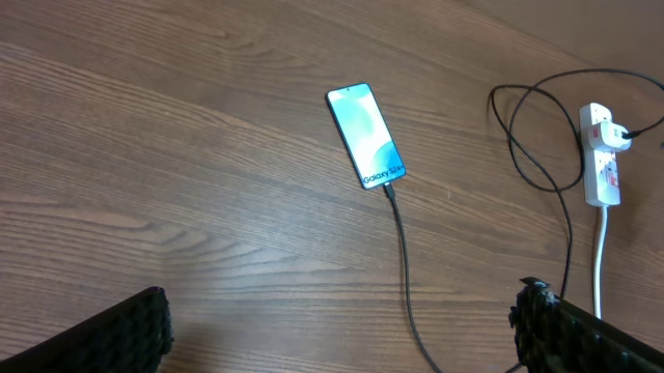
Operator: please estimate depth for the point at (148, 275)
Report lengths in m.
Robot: Approx. 0.383m.
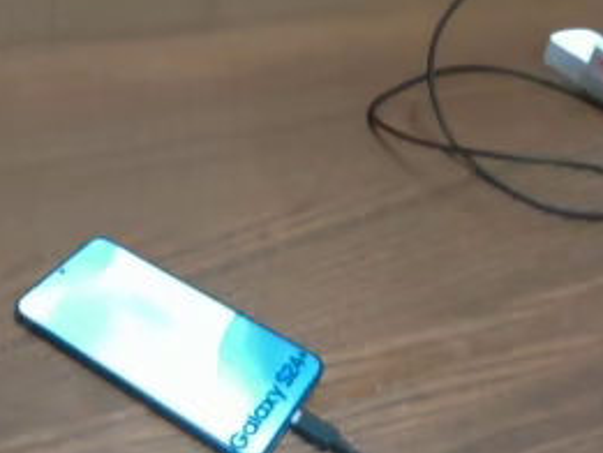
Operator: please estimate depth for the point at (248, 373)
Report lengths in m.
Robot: Approx. 0.390m.
